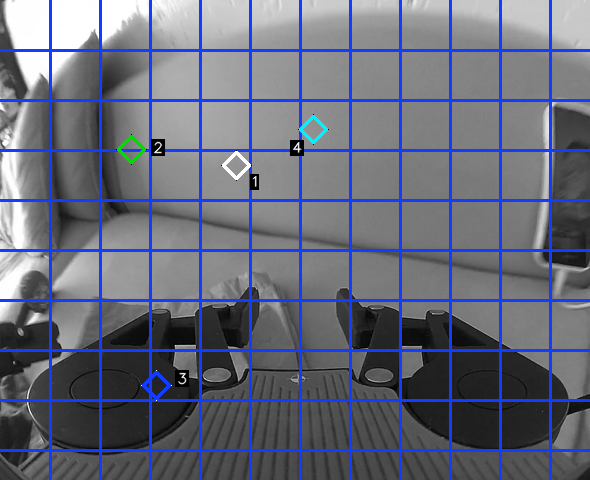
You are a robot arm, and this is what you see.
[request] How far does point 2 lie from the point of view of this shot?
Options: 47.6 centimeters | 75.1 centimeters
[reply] 47.6 centimeters
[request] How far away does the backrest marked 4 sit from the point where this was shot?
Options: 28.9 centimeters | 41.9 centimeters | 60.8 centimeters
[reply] 28.9 centimeters
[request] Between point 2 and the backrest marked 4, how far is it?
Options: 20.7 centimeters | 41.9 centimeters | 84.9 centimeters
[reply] 41.9 centimeters
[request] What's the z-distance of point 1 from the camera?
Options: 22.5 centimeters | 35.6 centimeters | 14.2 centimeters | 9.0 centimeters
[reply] 35.6 centimeters
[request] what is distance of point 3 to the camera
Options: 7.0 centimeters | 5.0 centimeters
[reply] 5.0 centimeters
